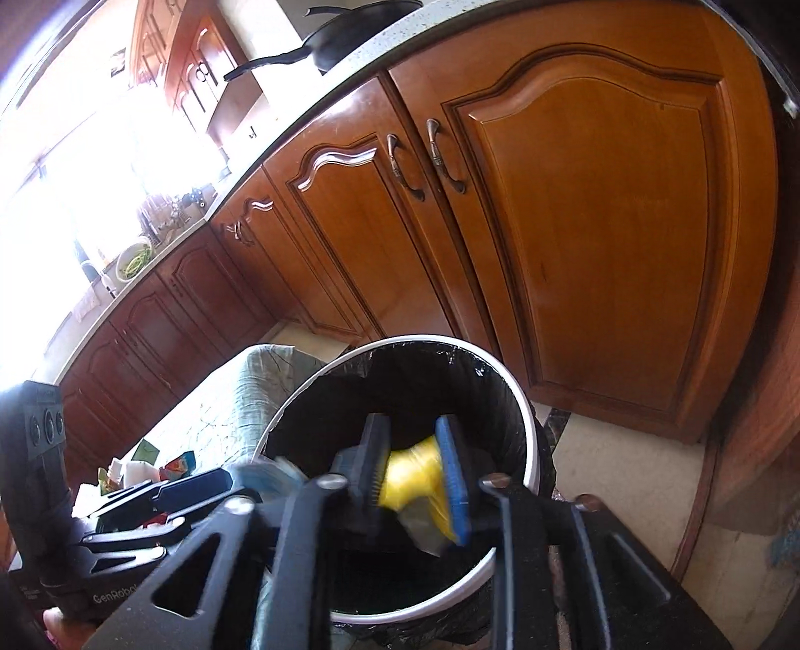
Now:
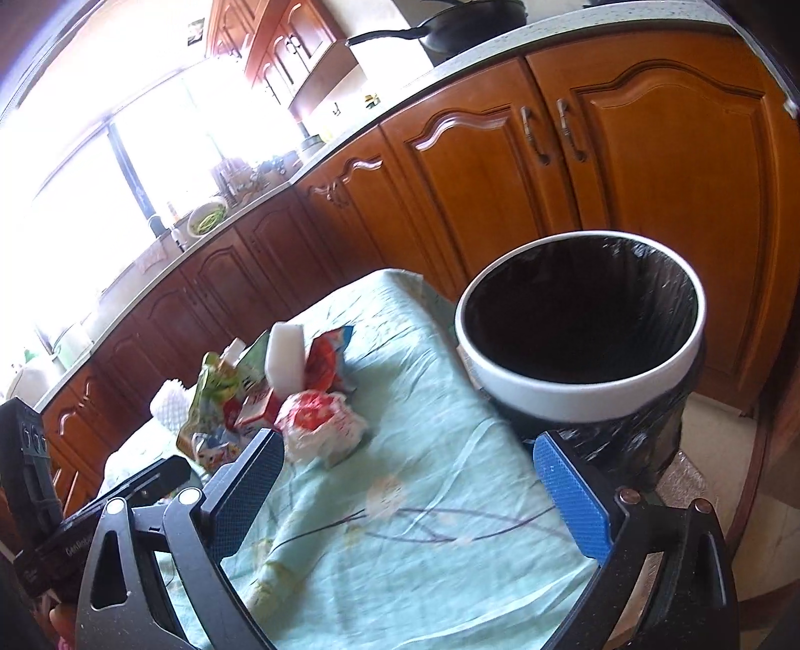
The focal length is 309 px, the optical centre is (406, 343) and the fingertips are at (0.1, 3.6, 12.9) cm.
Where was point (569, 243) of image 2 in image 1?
[398, 349]
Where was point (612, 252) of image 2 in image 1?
[448, 360]
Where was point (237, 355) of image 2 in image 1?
[119, 473]
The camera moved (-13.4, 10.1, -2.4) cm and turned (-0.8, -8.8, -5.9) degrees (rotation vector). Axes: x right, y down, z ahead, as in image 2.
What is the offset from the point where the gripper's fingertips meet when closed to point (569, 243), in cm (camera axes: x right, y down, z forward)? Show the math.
In image 1: (398, 349)
Lens distortion: too large to triangulate
Depth ~ 26.1 cm
Right of the camera ~ 16.0 cm
Down from the camera ~ -9.8 cm
From the fingertips = (right, down, depth) - fingertips = (16.0, -9.8, 26.1) - (0.1, 3.6, 12.9) = (15.9, -13.4, 13.2) cm
Between the fingers? no
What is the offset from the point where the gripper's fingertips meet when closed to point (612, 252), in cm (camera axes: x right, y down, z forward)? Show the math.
In image 1: (448, 360)
Lens distortion: too large to triangulate
Depth ~ 23.7 cm
Right of the camera ~ 19.6 cm
Down from the camera ~ -8.7 cm
From the fingertips = (right, down, depth) - fingertips = (19.6, -8.7, 23.7) - (0.1, 3.6, 12.9) = (19.5, -12.3, 10.8) cm
Between the fingers? no
